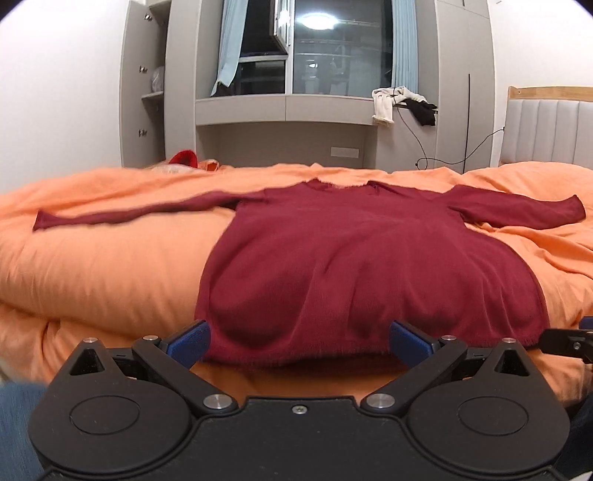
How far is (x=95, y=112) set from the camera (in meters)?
1.28

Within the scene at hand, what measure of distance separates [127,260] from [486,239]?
1.562 feet

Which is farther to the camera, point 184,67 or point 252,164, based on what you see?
point 252,164

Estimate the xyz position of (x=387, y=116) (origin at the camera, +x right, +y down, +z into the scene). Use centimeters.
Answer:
(56.9, -97.1, 166.7)

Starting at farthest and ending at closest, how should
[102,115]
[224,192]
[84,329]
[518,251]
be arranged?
[102,115] → [224,192] → [518,251] → [84,329]

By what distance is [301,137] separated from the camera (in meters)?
2.29

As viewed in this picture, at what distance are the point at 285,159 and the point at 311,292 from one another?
2.32 metres

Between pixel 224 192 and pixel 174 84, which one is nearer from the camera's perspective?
pixel 224 192

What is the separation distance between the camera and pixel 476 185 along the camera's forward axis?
0.71 m

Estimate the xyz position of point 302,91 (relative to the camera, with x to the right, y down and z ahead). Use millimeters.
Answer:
(-18, -1633, 2375)

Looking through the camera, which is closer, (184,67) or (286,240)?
(286,240)

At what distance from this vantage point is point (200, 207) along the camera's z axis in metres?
0.43

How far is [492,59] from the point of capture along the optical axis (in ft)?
4.66

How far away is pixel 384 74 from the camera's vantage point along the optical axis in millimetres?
2299

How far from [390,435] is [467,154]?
230.9 cm

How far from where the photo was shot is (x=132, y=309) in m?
0.23

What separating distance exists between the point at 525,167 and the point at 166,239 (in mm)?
950

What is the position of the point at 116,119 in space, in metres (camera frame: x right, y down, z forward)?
(-1.391, -1.023, 1.509)

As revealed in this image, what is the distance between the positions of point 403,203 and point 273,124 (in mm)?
2049

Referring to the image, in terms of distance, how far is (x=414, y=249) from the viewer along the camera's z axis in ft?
0.98

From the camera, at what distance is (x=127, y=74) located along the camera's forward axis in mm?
1447

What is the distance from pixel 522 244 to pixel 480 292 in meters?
0.25

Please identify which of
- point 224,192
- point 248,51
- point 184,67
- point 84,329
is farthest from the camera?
point 248,51
